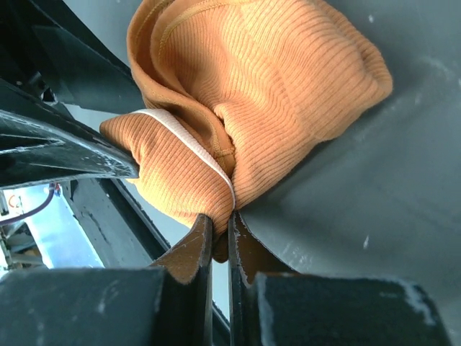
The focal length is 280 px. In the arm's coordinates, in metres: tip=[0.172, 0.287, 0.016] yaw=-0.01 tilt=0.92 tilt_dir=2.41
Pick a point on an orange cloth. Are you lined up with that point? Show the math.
Orange cloth: at (264, 78)
Going straight down, the gripper lands at: (223, 213)
Offset right in the image ≈ 0.027 m
Offset up in the image ≈ 0.067 m
Image right, in the arm's axes = (cos(yaw), sin(yaw)) = (cos(-0.01), sin(-0.01)) = (1.000, -0.010)
Image up, in the arm's axes = (-sin(yaw), cos(yaw)) = (0.010, 1.000)
Move = offset right * image right + offset up * image up = 0.027 * (1.000, -0.010) + 0.067 * (0.010, 1.000) = (0.028, 0.067) m
Target = tip + move = (0.172, 0.287) + (0.028, 0.067) = (0.200, 0.354) m
Length of the move = sqrt(0.028^2 + 0.067^2) = 0.073 m
Lined up (within 0.02 m)? 0.073 >= 0.02, so no
